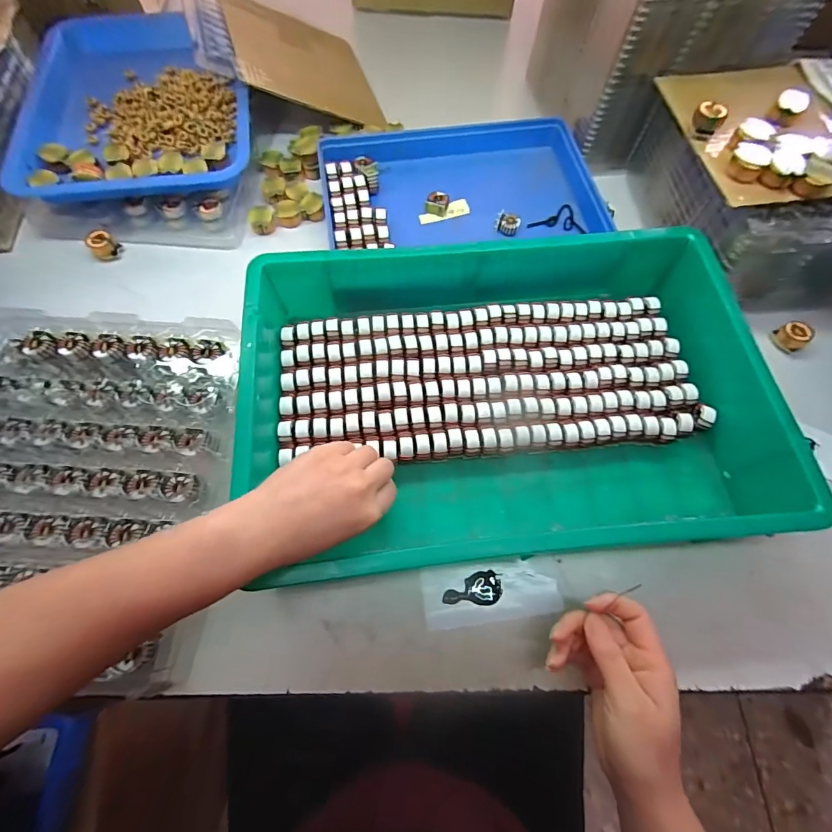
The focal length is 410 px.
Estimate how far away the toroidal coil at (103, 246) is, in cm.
46.7
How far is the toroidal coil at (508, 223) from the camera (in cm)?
48.6
